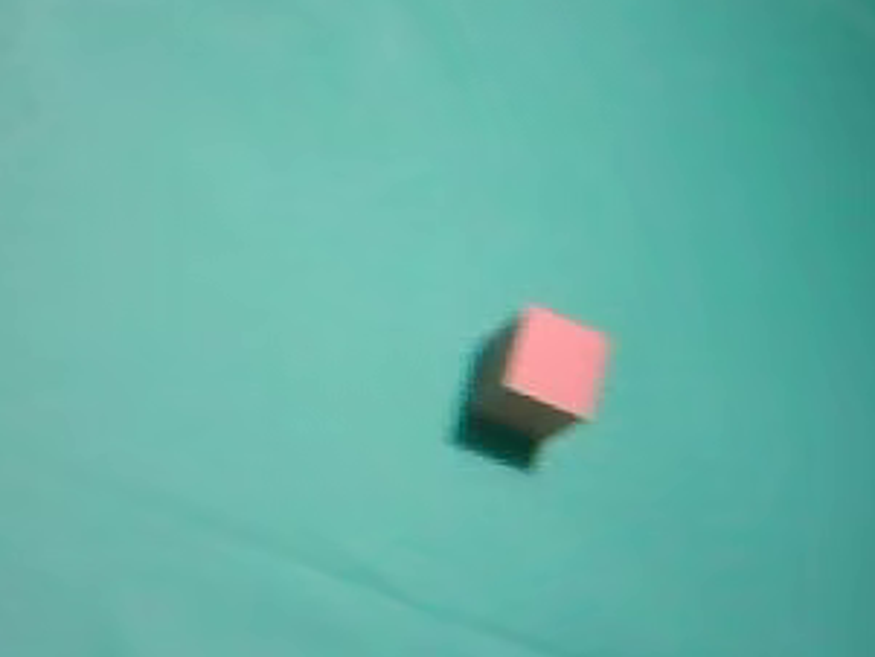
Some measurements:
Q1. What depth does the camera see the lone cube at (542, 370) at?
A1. 44.7cm

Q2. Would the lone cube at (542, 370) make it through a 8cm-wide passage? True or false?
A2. True

